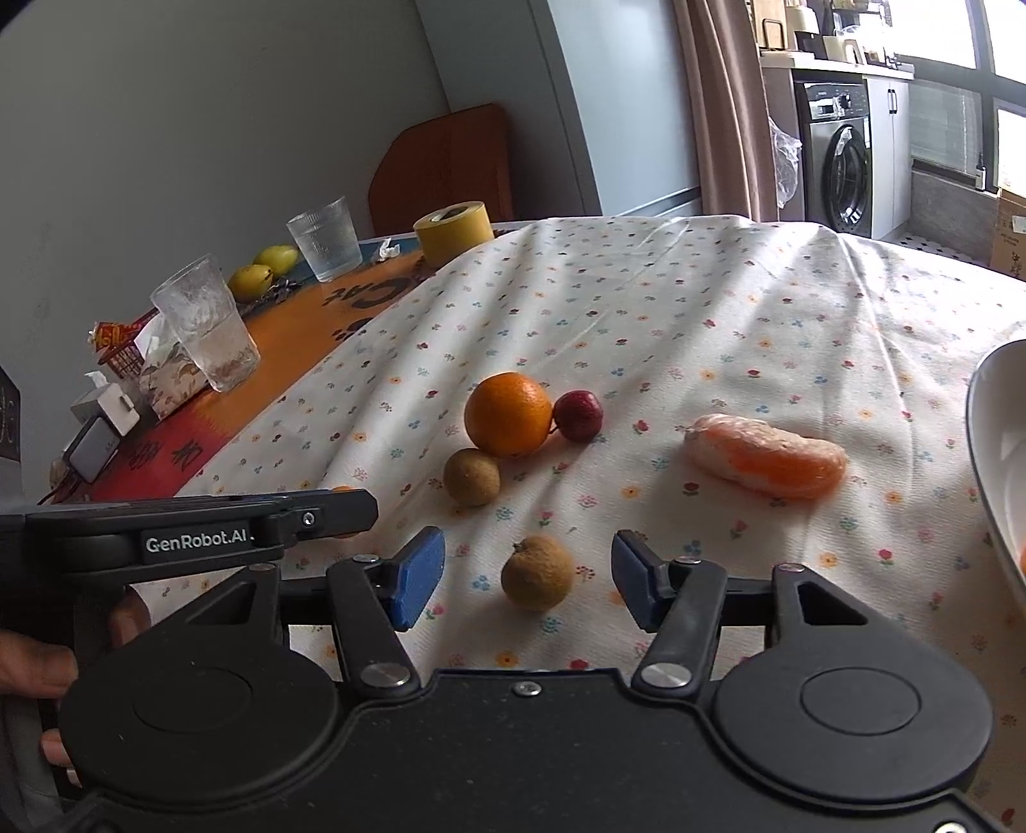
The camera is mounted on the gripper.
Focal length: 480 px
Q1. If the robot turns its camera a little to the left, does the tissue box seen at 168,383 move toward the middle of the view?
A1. Yes

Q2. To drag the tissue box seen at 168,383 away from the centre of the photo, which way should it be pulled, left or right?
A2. Left

